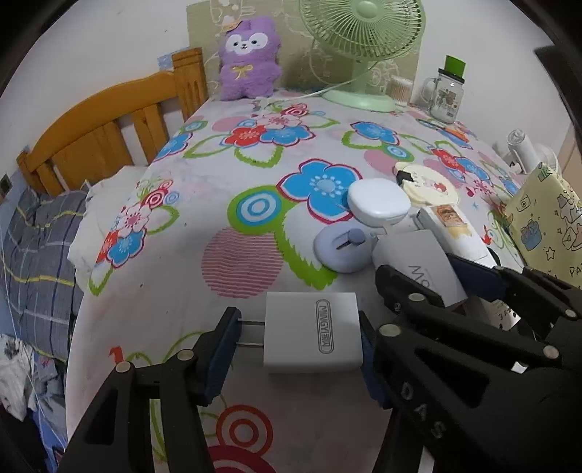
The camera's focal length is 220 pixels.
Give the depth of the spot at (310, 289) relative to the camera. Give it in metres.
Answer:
~0.137 m
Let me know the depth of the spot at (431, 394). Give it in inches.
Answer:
~1.5 in
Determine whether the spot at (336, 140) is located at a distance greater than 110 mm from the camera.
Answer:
yes
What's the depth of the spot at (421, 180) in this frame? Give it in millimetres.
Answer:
~199 mm
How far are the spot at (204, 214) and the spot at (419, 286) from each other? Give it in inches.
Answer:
~6.5 in
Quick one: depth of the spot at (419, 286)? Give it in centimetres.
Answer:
~9.1 cm
